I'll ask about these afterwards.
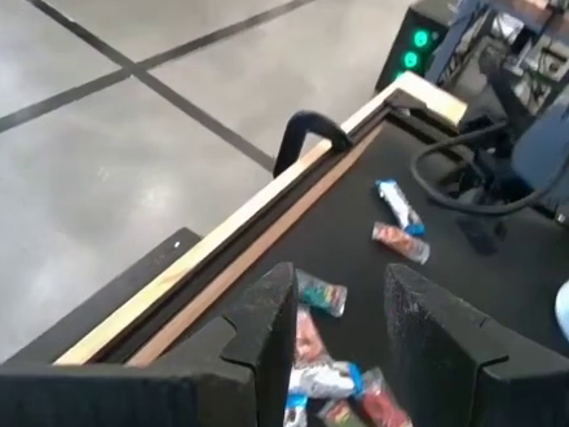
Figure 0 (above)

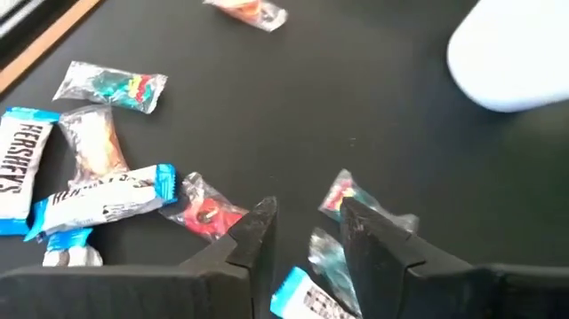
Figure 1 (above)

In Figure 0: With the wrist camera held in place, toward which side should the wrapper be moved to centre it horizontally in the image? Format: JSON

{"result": "left"}

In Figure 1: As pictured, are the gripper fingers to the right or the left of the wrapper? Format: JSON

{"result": "right"}

